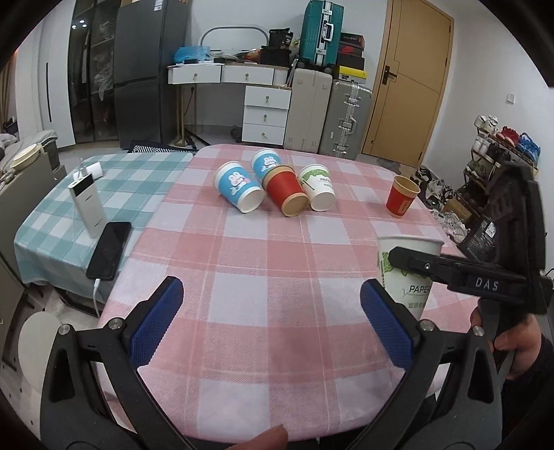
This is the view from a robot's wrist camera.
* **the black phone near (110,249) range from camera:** 37.0 cm
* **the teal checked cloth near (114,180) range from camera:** 59.8 cm
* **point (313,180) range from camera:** 42.7 cm
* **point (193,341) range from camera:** 20.7 cm
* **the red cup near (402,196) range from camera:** 42.3 cm
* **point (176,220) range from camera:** 36.4 cm
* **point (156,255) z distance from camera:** 29.6 cm
